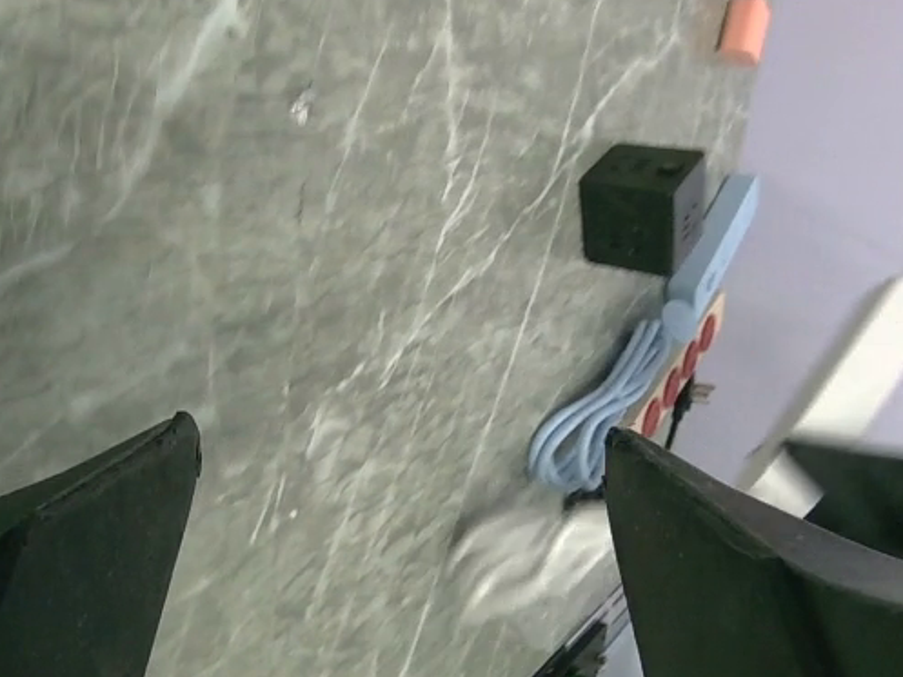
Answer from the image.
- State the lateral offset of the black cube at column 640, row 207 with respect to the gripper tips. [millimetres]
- Right 128 mm
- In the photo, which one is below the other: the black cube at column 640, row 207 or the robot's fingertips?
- The robot's fingertips
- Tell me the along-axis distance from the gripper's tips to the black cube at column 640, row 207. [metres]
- About 0.254 m
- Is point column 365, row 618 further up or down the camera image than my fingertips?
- Down
